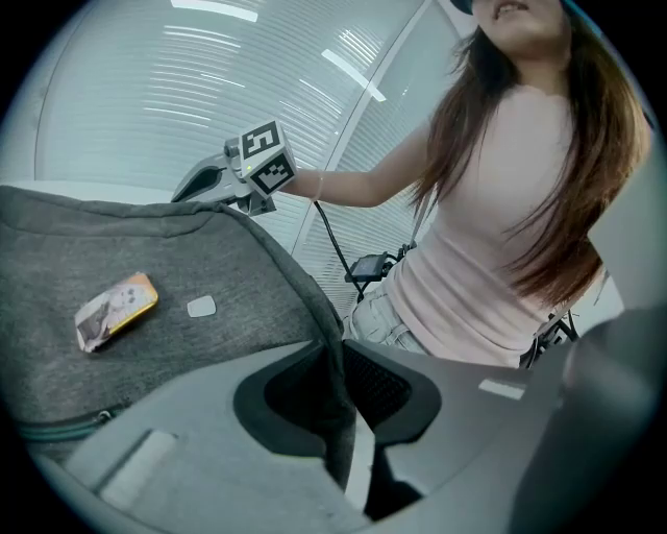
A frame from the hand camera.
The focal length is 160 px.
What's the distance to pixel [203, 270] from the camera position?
Close to 12.1 centimeters.
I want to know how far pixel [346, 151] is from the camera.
Around 51.4 centimeters.
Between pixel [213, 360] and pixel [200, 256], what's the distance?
Around 10.5 centimeters.
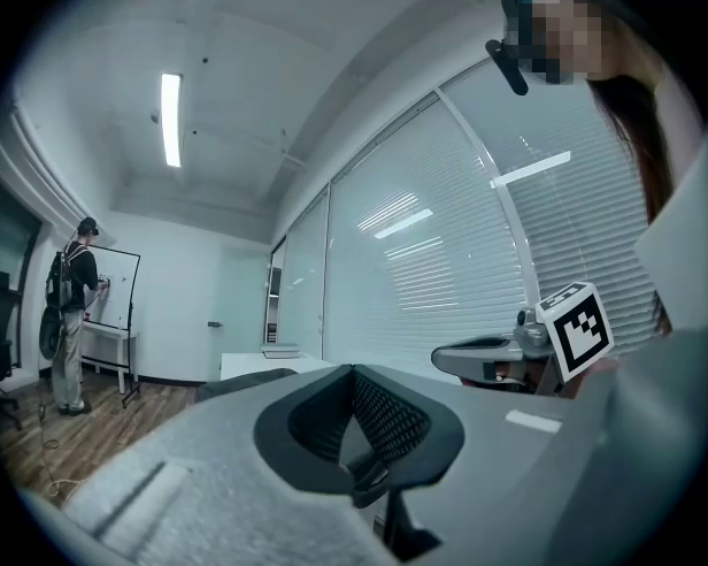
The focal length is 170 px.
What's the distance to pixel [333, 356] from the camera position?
Close to 103.5 centimeters.
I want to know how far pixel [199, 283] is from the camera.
Around 223.9 centimeters.
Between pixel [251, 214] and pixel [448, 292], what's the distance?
Around 368.4 centimeters.
